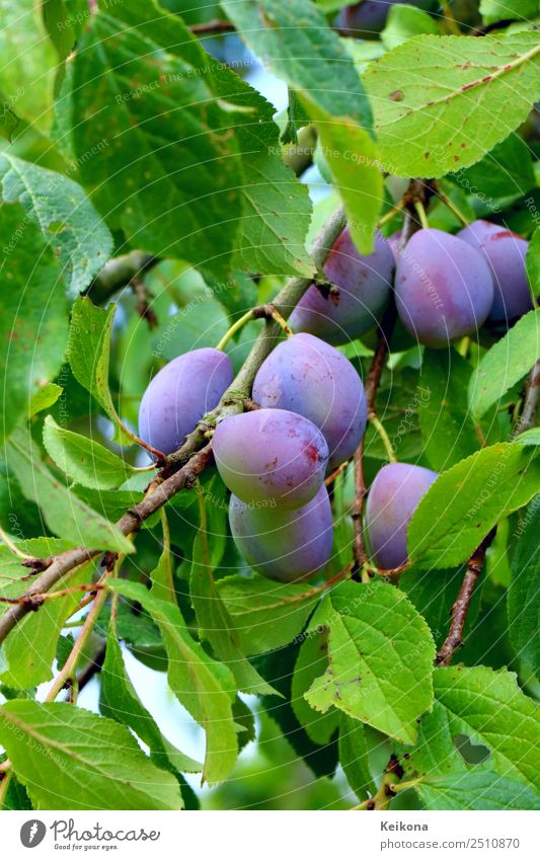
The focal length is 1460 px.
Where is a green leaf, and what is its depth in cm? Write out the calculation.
Location: (195, 681)
Opposite edges: (138, 583), (233, 764)
Span in pixels = √((233 − 138)² + (764 − 583)²) = 204 px
Actual span ≈ 6.1 cm
Distance = focal length × actual span ÷ span in pixels = 1460 × 6.1 ÷ 204 = 43.7 cm
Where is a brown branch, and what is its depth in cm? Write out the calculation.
Location: (463, 602)
Opposite edges: (443, 665), (492, 529)
Span in pixels = √((492 − 443)² + (665 − 529)²) = 145 px
Actual span ≈ 5.1 cm
Distance = focal length × actual span ÷ span in pixels = 1460 × 5.1 ÷ 145 = 51.4 cm
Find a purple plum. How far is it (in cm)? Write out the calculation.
Location: (315, 391)
Opposite edges: (275, 348), (360, 440)
Span in pixels = √((360 − 275)² + (440 − 348)²) = 125 px
Actual span ≈ 4.3 cm
Distance = focal length × actual span ÷ span in pixels = 1460 × 4.3 ÷ 125 = 50.2 cm
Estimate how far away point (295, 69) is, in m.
0.38
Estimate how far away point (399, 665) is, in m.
0.48
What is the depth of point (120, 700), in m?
0.50
